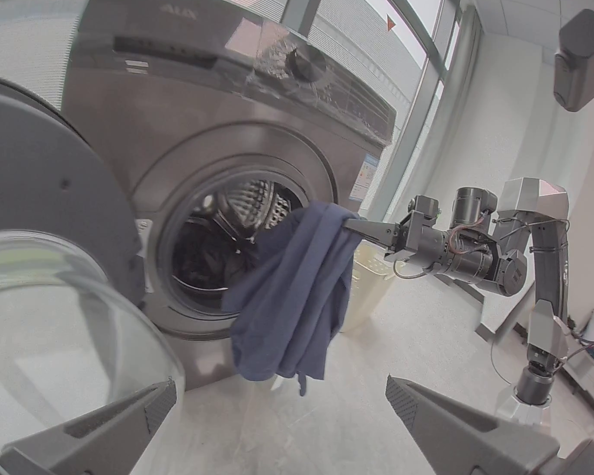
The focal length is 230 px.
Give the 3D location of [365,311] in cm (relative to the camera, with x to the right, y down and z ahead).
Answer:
(33.4, 34.9, 102.3)

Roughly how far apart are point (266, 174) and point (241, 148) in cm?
6.1

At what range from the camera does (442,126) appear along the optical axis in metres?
1.84

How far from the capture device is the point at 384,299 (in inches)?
56.69

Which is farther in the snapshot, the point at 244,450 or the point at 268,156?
the point at 244,450

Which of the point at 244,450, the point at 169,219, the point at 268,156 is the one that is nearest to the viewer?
the point at 169,219

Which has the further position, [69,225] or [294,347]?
[294,347]

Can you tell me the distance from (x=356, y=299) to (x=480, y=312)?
1.99m

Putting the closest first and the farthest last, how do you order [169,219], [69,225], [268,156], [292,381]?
[69,225] < [169,219] < [268,156] < [292,381]

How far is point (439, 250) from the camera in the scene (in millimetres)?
275

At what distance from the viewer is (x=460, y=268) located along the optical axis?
27.8cm

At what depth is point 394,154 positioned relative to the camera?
201.6 cm

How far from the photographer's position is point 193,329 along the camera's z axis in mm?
419

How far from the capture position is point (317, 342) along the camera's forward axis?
1.123 feet

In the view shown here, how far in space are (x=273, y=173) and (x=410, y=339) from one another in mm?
1203

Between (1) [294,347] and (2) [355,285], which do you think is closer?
(1) [294,347]

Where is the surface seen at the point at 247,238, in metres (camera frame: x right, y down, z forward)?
(-0.177, 0.003, 0.797)

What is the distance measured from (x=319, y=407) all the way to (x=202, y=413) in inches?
14.71

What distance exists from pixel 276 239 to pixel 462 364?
4.713ft

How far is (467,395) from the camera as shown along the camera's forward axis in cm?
81.9

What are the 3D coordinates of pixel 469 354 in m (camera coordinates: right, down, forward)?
(1.163, 0.722, 1.157)

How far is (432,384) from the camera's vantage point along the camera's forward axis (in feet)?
2.72

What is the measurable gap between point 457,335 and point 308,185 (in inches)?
64.46
